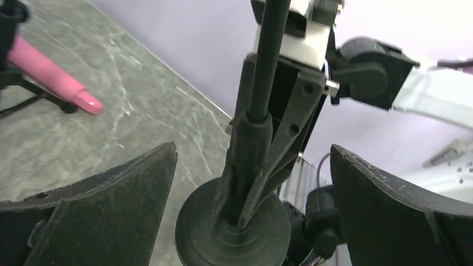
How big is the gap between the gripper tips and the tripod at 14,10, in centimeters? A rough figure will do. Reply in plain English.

The gap from the gripper tips to the tripod at 14,10 is around 26 centimeters.

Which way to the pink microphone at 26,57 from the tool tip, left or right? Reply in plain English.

From the hand's current position, the pink microphone at 26,57 is to the left.

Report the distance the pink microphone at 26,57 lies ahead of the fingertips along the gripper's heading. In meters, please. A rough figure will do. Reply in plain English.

Measured along the approach axis, the fingertips are short of the pink microphone at 26,57 by 0.22 meters.

